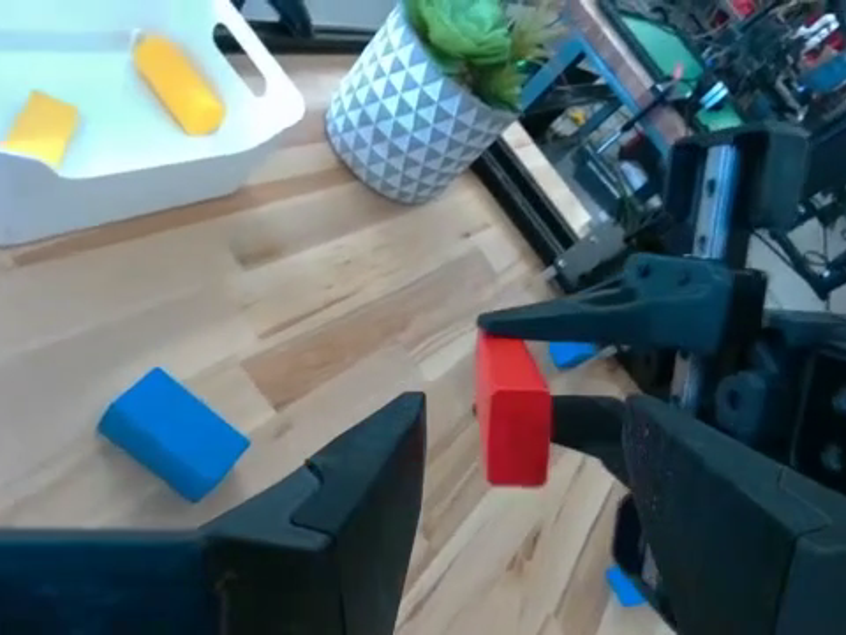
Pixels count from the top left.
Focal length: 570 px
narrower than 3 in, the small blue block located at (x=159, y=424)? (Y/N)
Y
